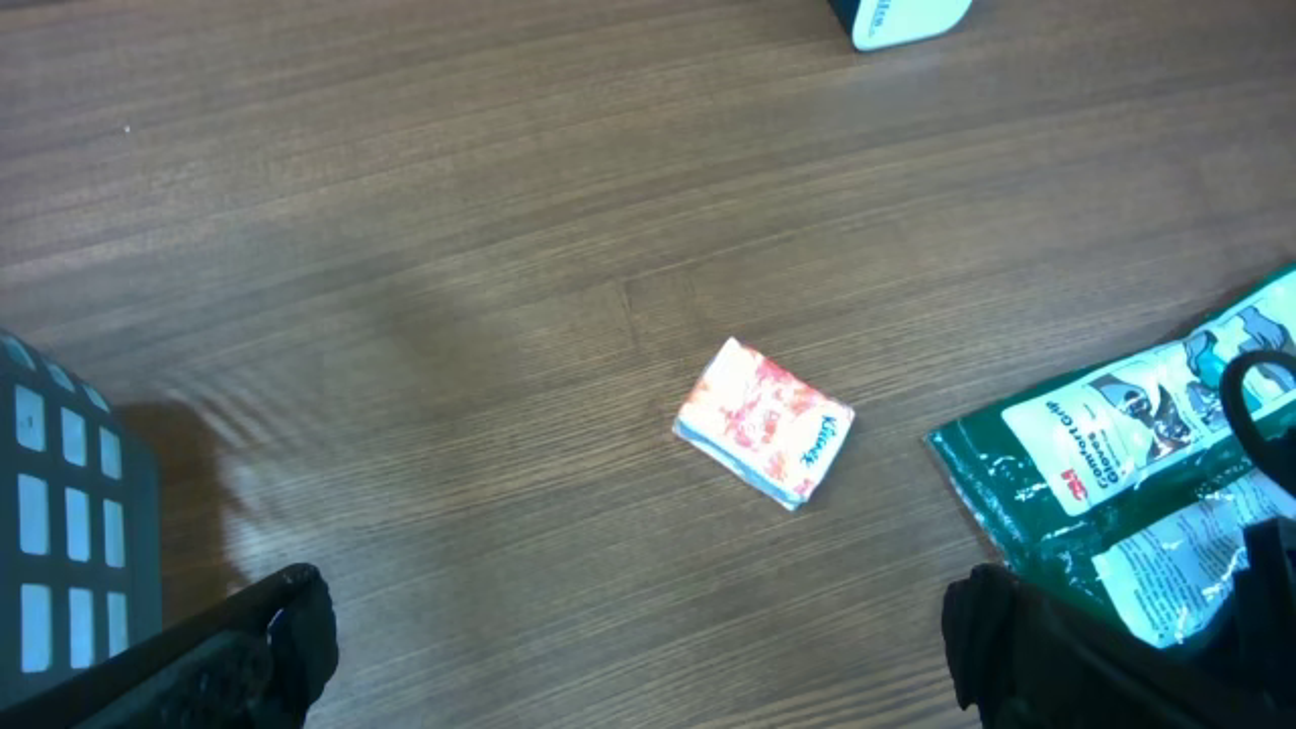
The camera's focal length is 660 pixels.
How wide is the small red-and-white tissue packet, so I know how far to open the claw? Answer in a sentence.
I'd say 7.3 cm.
Could you estimate how far the small red-and-white tissue packet is from the camera? Answer in a sentence.
The small red-and-white tissue packet sits about 31.6 cm away.
